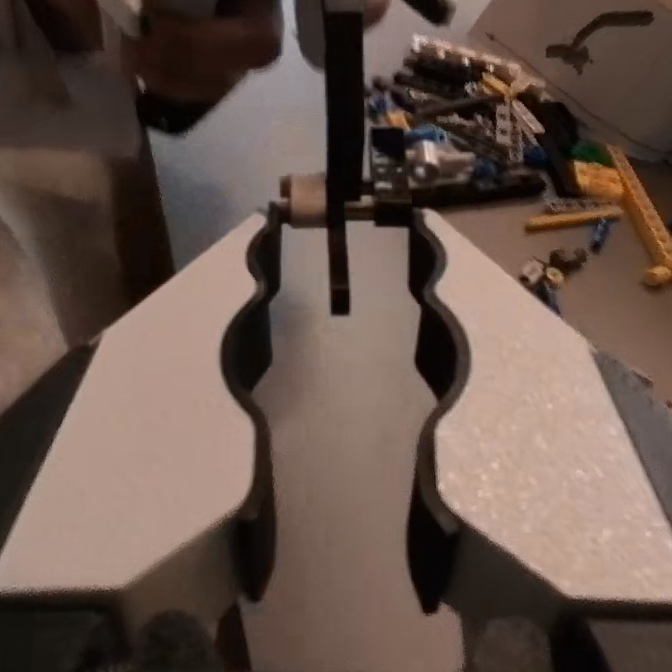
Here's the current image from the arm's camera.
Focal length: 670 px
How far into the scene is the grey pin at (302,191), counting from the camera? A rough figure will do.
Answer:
148 millimetres.
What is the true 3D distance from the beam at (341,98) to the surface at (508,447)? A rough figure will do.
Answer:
83 millimetres.
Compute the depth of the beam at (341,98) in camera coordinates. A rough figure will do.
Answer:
131 millimetres.
